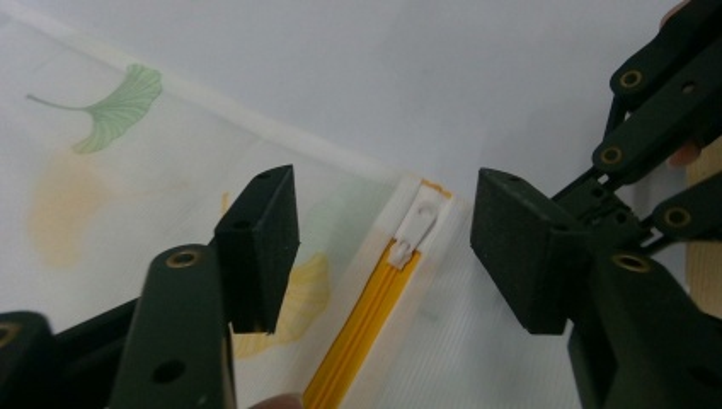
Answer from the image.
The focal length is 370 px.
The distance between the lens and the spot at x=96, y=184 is 150 millimetres.
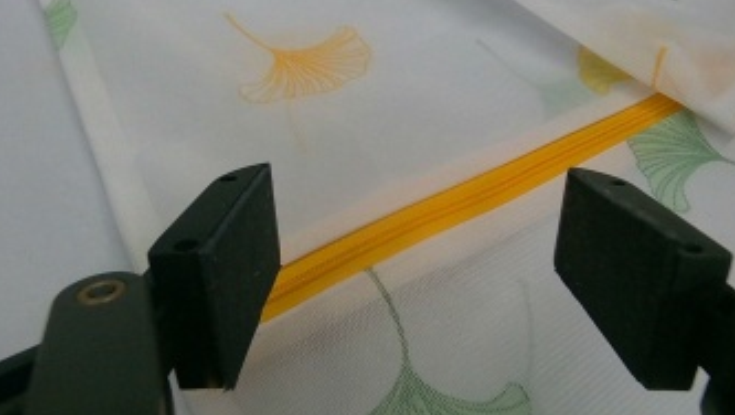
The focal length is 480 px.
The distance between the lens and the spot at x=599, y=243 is 89 millimetres.
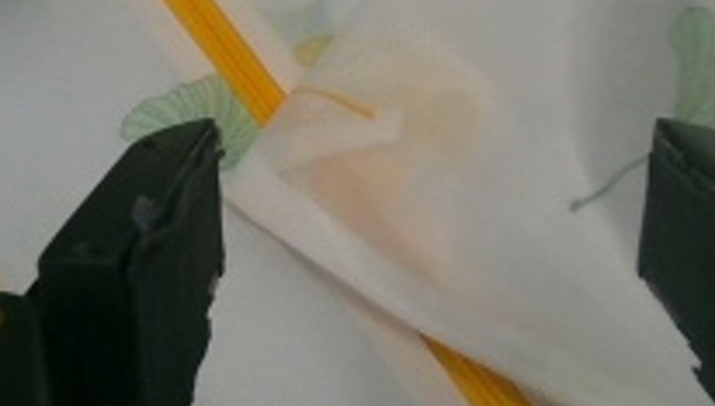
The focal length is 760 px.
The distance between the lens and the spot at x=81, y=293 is 69 millimetres.
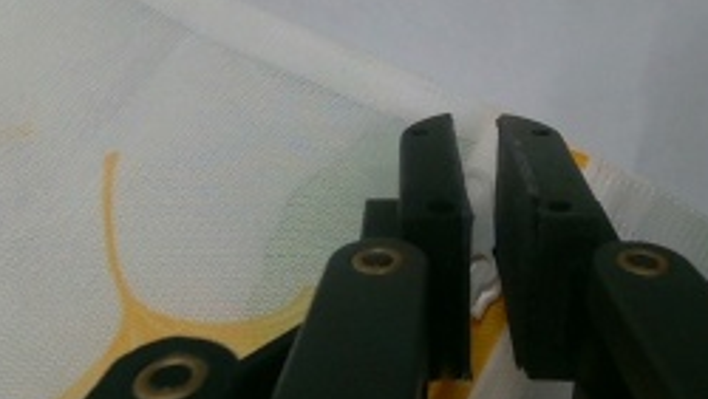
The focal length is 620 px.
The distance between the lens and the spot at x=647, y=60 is 125 millimetres.
